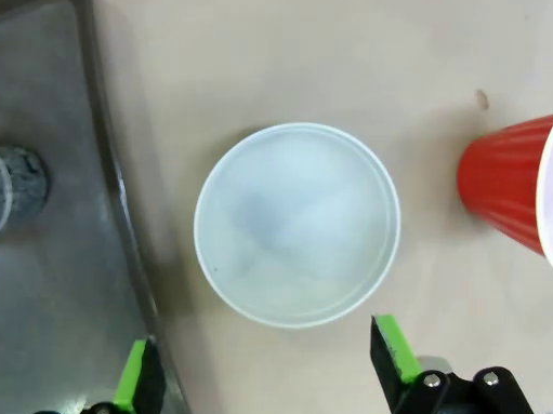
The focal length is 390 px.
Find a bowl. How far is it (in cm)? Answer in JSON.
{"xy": [295, 224], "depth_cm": 25.4}
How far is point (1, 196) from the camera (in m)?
0.176
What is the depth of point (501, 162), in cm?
21.0
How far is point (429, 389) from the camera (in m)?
0.085
